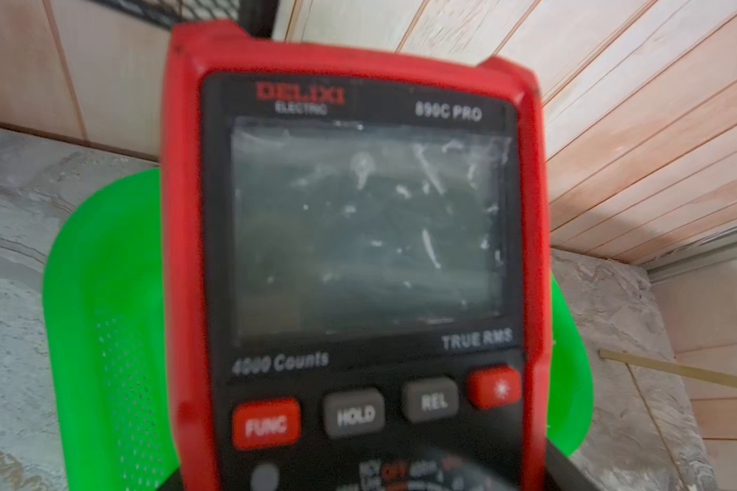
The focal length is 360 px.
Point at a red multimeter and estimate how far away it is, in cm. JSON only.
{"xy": [358, 255], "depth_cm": 6.4}
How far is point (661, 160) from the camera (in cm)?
38.7
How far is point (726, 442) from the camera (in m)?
0.542
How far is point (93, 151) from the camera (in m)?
0.296
